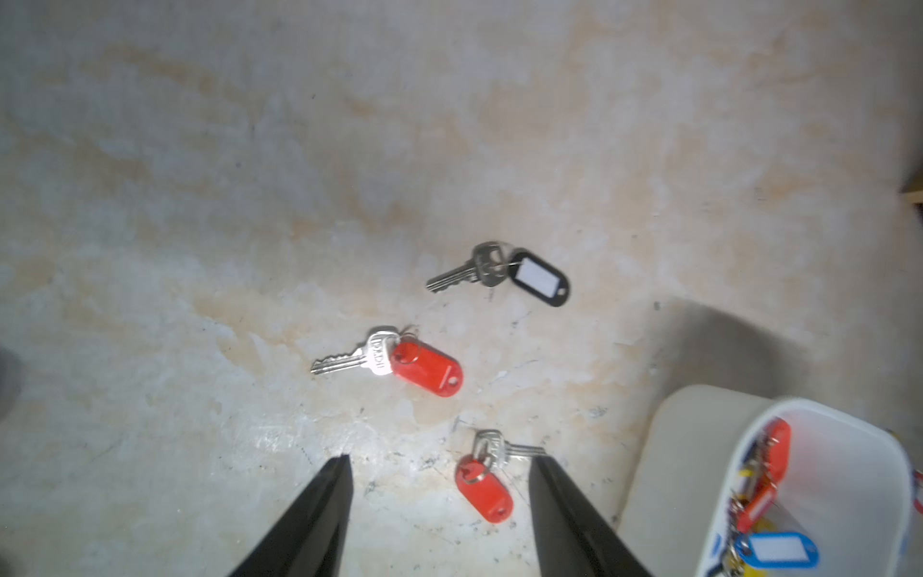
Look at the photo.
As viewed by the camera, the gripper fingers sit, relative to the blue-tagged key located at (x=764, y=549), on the left.
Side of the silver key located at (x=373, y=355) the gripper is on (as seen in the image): right
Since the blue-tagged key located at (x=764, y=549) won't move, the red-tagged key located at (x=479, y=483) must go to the right in the image to meet it.
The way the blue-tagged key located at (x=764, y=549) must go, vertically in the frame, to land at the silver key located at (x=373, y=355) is up.
